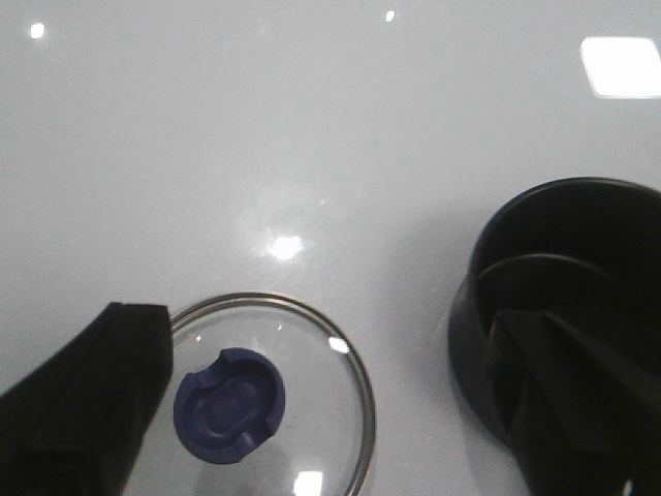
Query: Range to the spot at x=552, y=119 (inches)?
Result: It's 18.2 in away.
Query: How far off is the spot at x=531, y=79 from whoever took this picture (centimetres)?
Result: Its depth is about 48.7 cm.
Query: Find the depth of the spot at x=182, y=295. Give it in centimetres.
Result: That's 36.8 cm.
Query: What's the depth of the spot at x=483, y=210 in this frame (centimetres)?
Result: Around 40.9 cm.
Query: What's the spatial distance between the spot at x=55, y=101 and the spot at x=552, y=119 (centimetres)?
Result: 44.9 cm
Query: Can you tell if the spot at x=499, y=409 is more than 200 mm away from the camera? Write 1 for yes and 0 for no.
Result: 0
